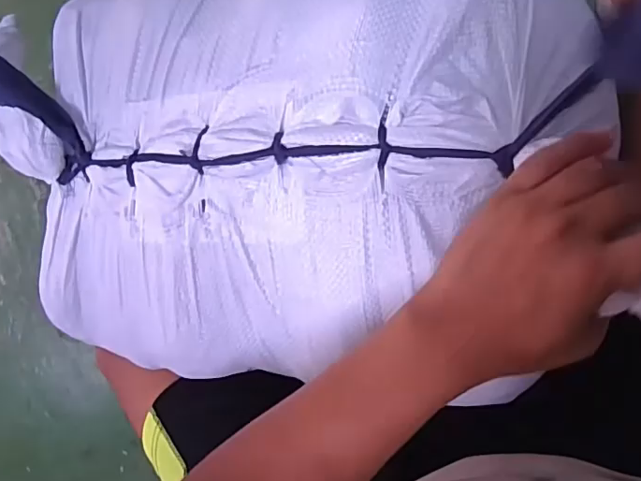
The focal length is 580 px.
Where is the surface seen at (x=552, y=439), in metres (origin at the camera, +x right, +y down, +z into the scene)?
(0.401, 0.357, 0.922)

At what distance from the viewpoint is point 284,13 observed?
13.35 inches

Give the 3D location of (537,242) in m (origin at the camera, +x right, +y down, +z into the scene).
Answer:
(0.099, 0.000, 0.250)

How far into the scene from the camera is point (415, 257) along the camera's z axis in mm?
322

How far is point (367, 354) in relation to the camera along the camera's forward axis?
27.3 cm

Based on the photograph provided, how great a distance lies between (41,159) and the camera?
40.1 cm

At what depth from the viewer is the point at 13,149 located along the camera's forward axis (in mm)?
408

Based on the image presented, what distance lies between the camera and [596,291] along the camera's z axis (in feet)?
0.765

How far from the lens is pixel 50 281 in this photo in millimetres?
445

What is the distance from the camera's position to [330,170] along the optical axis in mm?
329

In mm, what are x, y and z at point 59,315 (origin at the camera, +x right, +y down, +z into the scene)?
(-224, 56, 447)

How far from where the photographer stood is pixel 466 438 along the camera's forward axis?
959 mm
